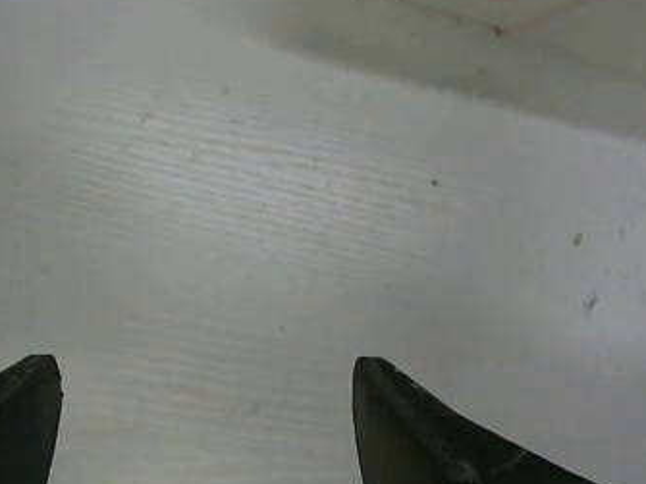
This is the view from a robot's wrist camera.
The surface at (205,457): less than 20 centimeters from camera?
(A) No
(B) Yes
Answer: (A)
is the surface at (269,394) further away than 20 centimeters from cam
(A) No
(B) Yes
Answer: (B)
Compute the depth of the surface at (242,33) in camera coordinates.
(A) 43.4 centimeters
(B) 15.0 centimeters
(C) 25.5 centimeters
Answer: (C)
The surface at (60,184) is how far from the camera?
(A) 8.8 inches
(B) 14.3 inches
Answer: (A)
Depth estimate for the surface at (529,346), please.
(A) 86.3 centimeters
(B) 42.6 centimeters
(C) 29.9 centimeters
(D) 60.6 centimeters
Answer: (C)
